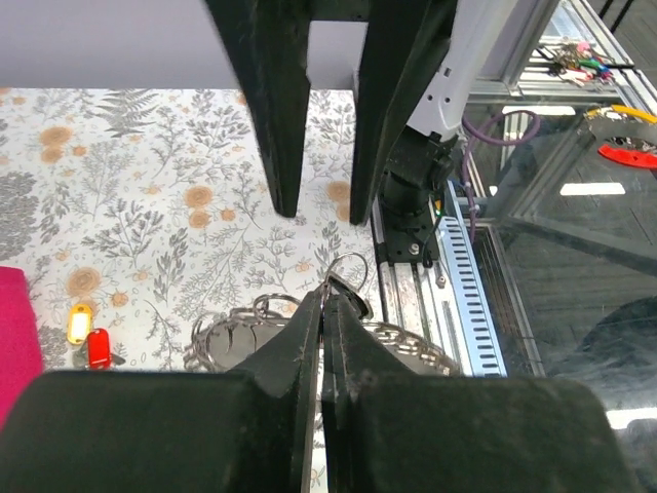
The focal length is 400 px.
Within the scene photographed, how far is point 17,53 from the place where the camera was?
0.671m

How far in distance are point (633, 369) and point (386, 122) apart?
52.1 centimetres

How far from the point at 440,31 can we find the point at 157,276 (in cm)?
45.5

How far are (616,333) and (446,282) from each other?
0.713 ft

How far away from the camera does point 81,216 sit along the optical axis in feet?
1.764

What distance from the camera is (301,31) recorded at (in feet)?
0.449

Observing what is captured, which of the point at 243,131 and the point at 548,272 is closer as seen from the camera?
the point at 548,272

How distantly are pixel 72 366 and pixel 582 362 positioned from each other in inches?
22.96

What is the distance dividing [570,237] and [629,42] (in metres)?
2.826

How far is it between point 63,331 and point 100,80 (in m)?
0.493

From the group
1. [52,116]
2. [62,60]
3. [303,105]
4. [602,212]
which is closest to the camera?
[303,105]

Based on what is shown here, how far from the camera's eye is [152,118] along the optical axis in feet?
2.127

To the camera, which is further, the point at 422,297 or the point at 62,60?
the point at 62,60

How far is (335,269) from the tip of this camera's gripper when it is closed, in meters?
0.368

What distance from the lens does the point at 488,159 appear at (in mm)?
642

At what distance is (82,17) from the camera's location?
62.9 centimetres

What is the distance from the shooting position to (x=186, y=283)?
1.619 ft

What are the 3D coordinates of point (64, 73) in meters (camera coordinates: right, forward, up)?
(-0.474, 0.701, 0.317)

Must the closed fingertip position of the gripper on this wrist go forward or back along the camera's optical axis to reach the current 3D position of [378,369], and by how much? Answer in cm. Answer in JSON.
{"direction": "back", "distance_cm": 7.0}

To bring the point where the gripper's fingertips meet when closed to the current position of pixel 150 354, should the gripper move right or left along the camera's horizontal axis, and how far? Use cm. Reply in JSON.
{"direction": "left", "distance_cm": 19.8}

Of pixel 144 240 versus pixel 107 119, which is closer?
pixel 144 240

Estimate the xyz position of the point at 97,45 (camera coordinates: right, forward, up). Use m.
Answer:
(-0.396, 0.667, 0.349)

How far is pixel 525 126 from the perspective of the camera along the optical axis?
0.691m

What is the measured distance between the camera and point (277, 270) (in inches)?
20.11

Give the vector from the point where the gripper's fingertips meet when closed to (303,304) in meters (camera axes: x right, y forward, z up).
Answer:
(-0.005, -0.021, 0.002)

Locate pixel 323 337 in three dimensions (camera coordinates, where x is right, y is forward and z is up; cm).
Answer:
(-0.2, 10.1, -2.2)

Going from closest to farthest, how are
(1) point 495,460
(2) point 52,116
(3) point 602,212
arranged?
(1) point 495,460 → (3) point 602,212 → (2) point 52,116
